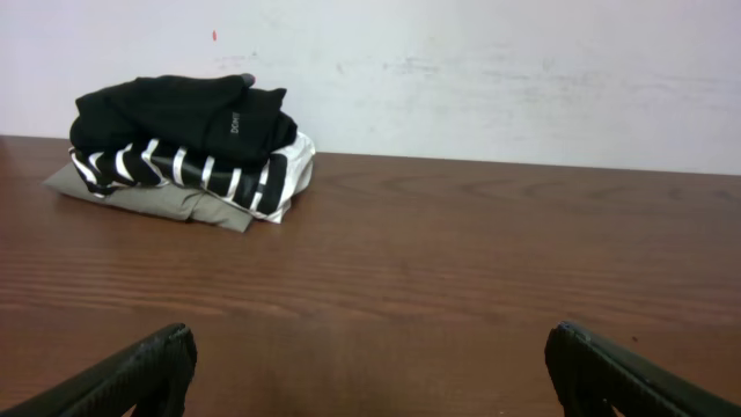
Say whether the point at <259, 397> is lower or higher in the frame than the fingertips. In the frame, the point at <259, 397> appears lower than the fingertips.
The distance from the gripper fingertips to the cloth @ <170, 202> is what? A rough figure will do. I estimate 37 centimeters.
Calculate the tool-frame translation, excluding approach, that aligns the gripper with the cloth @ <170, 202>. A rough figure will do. Shift 22 centimeters left and 10 centimeters down.
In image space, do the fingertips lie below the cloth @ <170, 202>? Yes.
